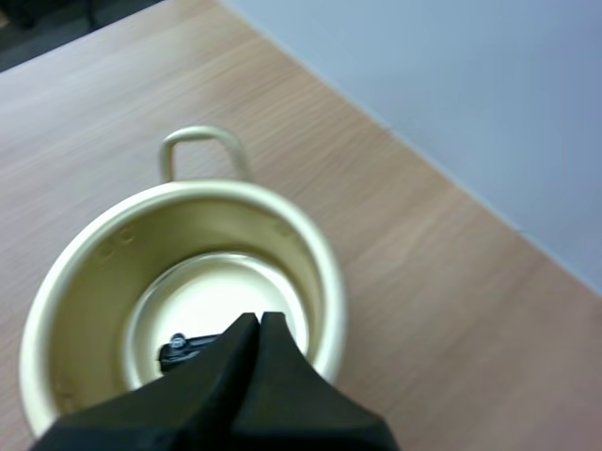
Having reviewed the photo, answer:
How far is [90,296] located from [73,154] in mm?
194

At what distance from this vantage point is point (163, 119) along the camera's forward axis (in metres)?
0.356

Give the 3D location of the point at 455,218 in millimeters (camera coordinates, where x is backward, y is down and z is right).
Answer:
(-284, -8, 119)

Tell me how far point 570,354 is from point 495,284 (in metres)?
0.060

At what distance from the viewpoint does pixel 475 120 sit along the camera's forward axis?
249 millimetres

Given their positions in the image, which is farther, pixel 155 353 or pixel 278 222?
pixel 155 353

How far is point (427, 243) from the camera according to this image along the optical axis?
27.5 cm

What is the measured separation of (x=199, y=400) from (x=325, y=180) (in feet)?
0.857

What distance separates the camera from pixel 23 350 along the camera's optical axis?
179 mm

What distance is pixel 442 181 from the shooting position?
0.301 meters

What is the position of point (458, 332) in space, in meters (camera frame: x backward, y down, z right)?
(-0.242, 0.069, 0.104)

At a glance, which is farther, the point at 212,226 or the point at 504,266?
the point at 504,266

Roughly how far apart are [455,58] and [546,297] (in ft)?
0.568

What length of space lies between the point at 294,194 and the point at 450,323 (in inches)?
5.99

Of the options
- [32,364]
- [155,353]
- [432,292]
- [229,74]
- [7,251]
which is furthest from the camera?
[229,74]

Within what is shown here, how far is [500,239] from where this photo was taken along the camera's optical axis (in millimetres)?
273

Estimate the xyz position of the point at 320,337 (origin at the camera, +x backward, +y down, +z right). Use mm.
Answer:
(-177, 53, 8)

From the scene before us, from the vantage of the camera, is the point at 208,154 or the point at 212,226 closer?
the point at 212,226

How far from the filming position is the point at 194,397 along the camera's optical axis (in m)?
0.061

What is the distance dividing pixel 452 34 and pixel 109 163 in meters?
0.298

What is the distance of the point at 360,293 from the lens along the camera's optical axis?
0.851 ft

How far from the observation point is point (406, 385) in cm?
22.8

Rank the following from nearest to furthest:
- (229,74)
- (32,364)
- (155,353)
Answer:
(32,364), (155,353), (229,74)
